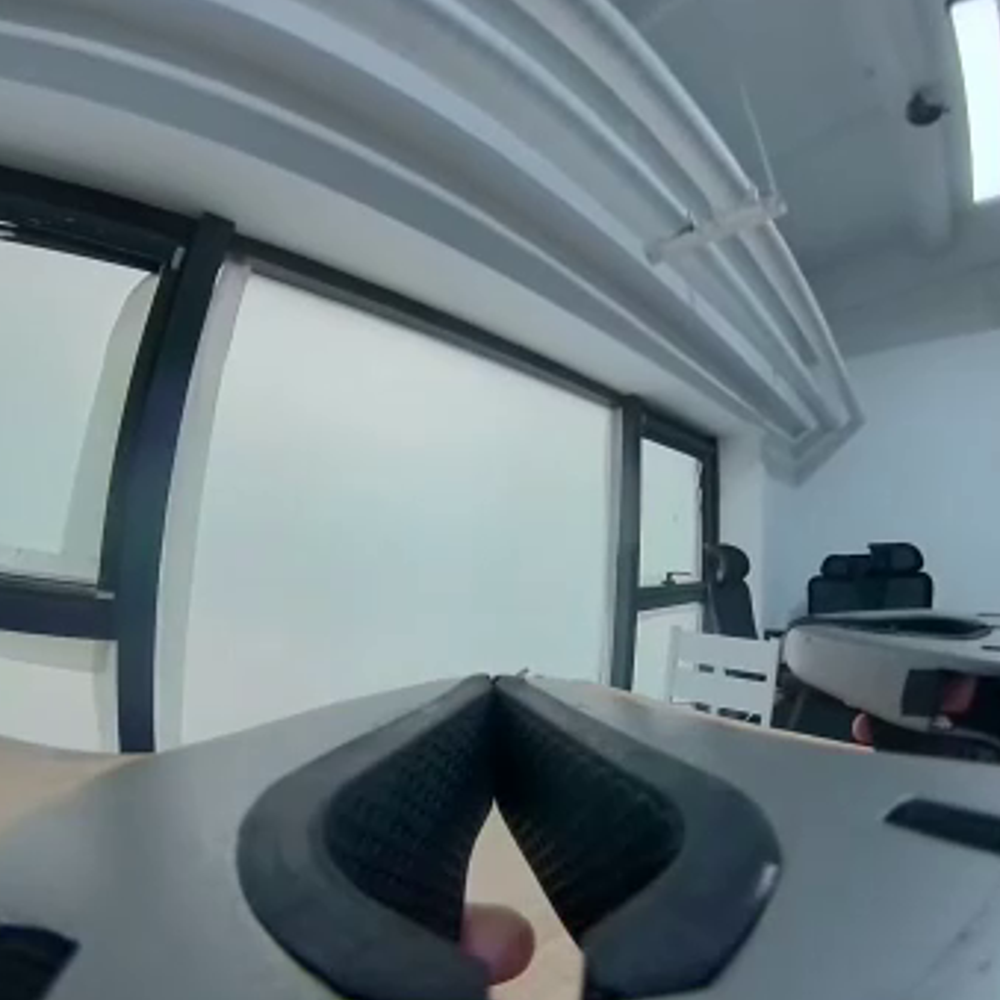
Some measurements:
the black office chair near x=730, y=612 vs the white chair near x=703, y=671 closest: white chair
